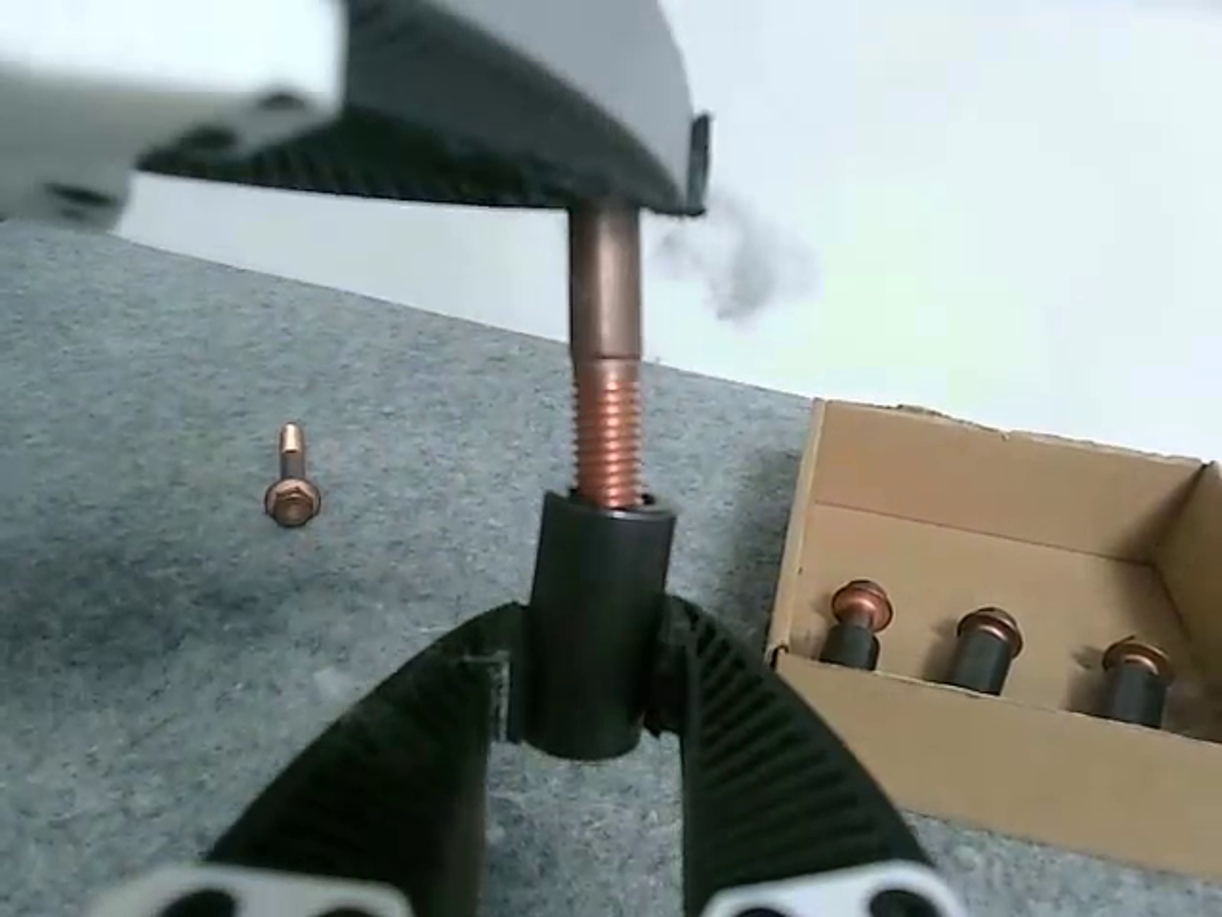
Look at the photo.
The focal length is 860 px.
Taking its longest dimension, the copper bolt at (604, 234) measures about 4.0 centimetres.
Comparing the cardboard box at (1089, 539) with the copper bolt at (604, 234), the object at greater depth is the cardboard box.
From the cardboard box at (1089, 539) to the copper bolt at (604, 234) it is 31.1 centimetres.
